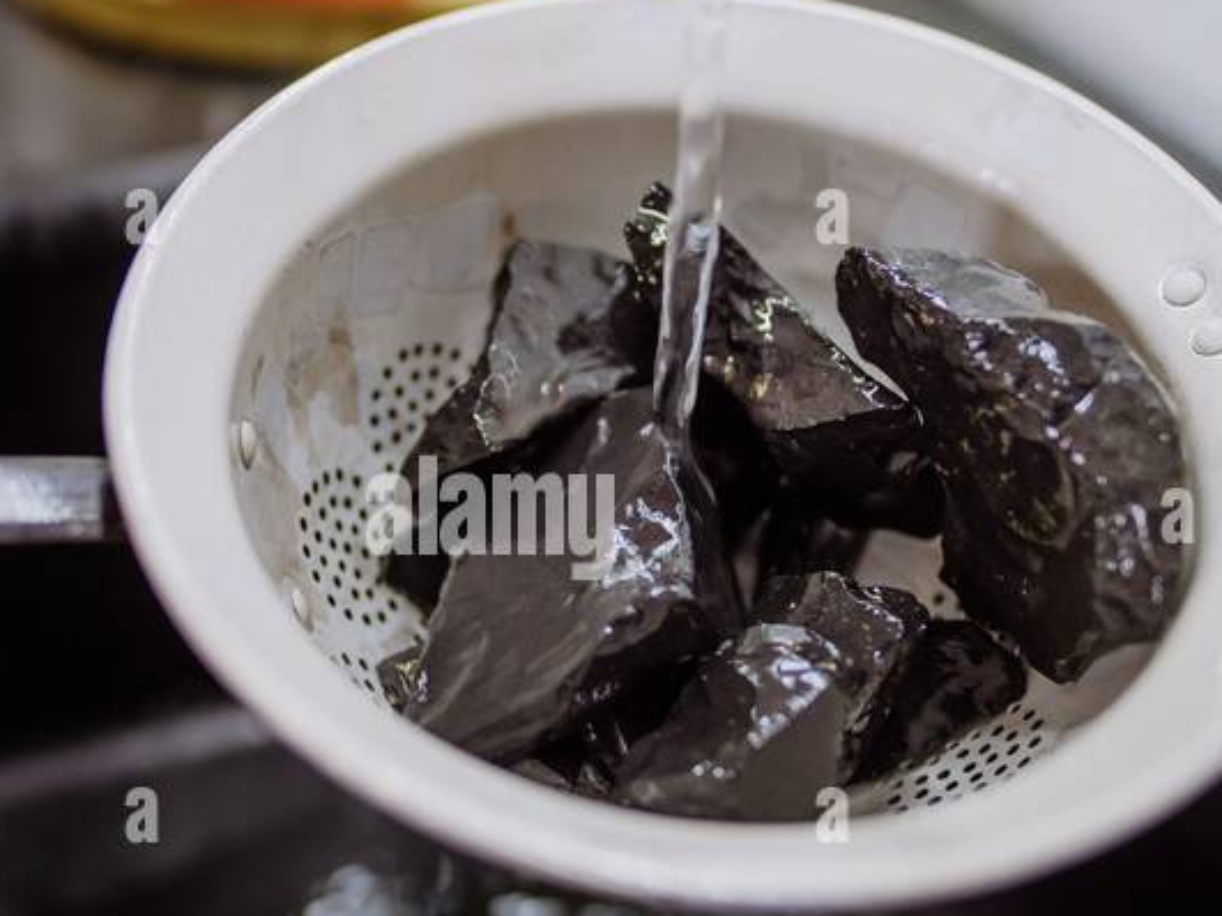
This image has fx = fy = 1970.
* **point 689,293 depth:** 14.1 inches
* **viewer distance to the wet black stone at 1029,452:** 12.9 inches
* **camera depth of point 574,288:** 14.5 inches
